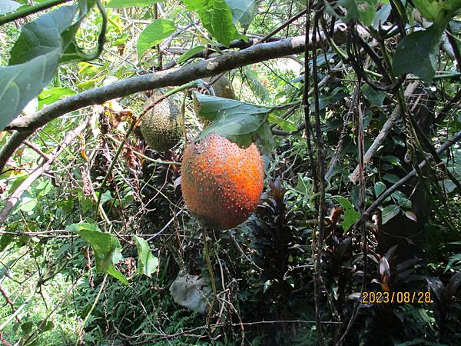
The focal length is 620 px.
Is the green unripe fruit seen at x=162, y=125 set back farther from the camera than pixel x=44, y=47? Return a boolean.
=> true
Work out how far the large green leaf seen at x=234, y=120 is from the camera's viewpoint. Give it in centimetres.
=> approx. 91.1 cm
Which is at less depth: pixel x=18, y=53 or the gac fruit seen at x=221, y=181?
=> pixel x=18, y=53
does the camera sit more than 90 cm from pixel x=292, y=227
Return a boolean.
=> true
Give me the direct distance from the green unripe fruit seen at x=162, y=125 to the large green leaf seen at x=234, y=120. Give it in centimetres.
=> approx. 54.6 cm
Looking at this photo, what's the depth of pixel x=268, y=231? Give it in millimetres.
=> approx. 2042 mm
